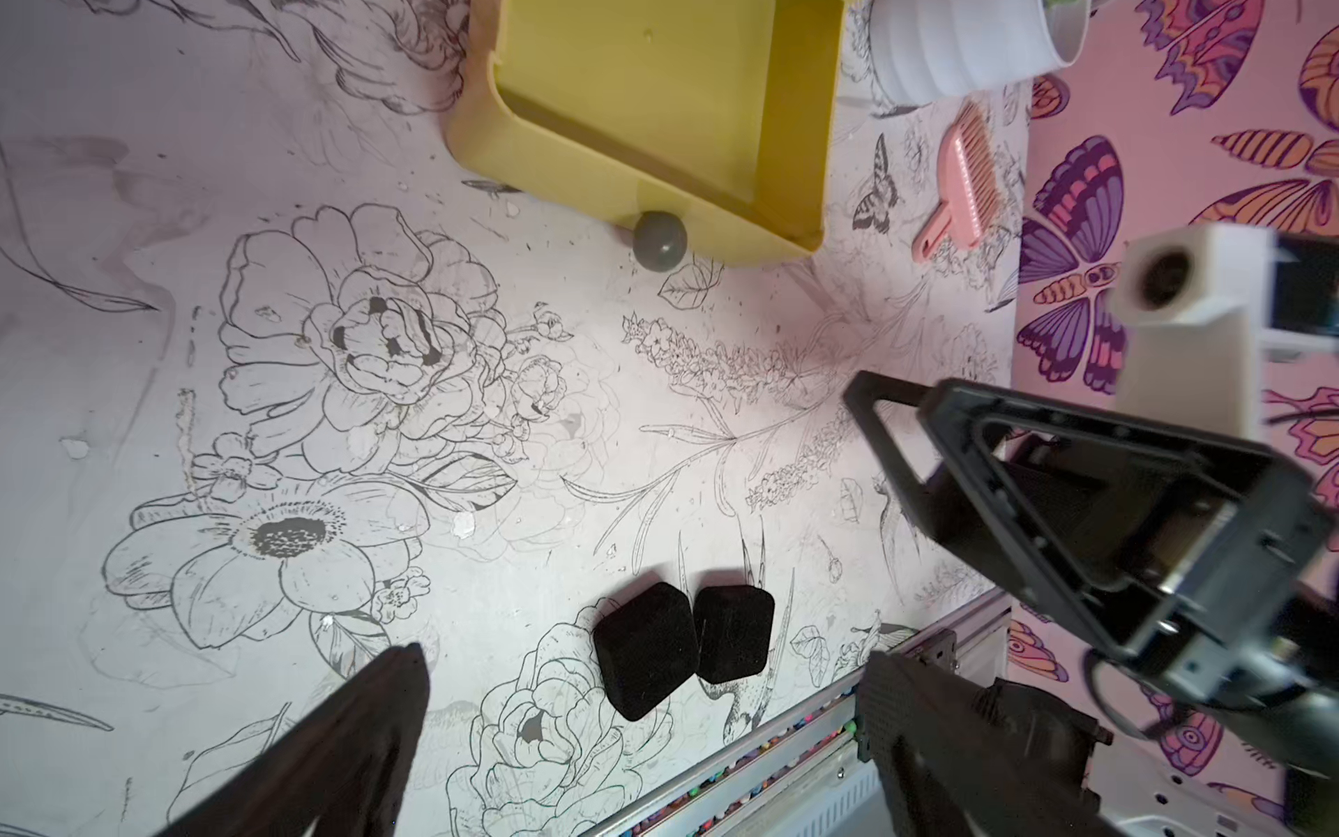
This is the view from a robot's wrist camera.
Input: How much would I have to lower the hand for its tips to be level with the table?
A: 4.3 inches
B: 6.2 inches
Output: B
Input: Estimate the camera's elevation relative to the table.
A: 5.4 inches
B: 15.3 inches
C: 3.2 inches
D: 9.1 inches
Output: D
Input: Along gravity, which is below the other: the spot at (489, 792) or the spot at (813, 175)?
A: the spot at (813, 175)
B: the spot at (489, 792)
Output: B
